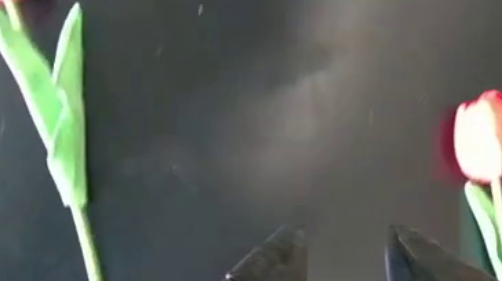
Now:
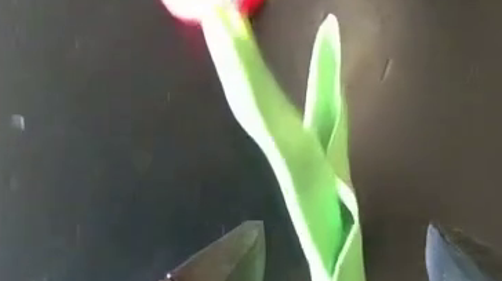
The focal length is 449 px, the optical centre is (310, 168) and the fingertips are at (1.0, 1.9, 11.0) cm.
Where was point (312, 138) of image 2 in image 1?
[43, 66]
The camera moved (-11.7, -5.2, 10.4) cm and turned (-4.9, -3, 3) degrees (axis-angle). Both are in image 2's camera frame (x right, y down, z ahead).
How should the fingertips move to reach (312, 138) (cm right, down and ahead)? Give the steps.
Same point in image 1: (43, 66)
Lens distortion: small
Corrected for the turn = (43, 66) rotated by (4.9, 3, -3) degrees = (63, 42)
Disparity in x = 63 - 312 = -249 px
Pixels from centre = 63 - 310 = -247 px
Depth = (focal length * move right - pixels from centre * move ahead) / disparity = (449 * (-11.7) - (-247) * 10.4) / (-249) = (-5253.3 - (-2568.8)) / (-249) = -2684.5 / (-249) = 10.8 cm
Right of the camera = (x - centre x) * depth / focal length = (312 - 310) * 10.8 / 449 = 0.0 cm
Down from the camera = (y - centre y) * depth / focal length = (138 - 168) * 10.8 / 449 = -0.7 cm
From the fingertips = (right, down, depth) - fingertips = (0.0, -0.7, 10.8) - (1.0, 1.9, 11.0) = (-1.0, -2.6, -0.2) cm
Between the fingers? no
